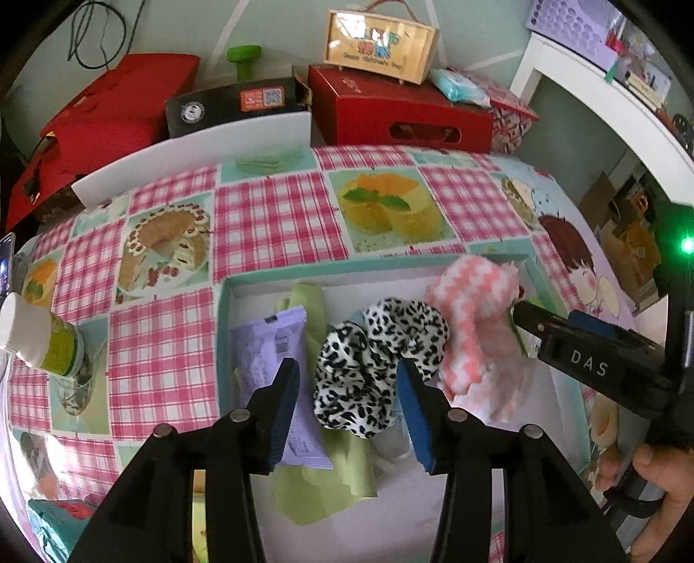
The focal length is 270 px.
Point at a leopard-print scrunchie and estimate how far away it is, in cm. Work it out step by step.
Location: (358, 358)
Opposite edges: (320, 422), (426, 303)
Size in the image = sqrt((426 - 320)^2 + (422 - 303)^2) = 159 px
Actual size: about 9.3 cm
Distance = focal length * actual size / size in the image = 270 * 9.3 / 159 = 15.8 cm
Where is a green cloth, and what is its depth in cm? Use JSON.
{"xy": [309, 495], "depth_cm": 14.3}
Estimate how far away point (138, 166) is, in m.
0.258
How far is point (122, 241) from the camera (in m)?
0.214
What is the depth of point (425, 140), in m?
0.393
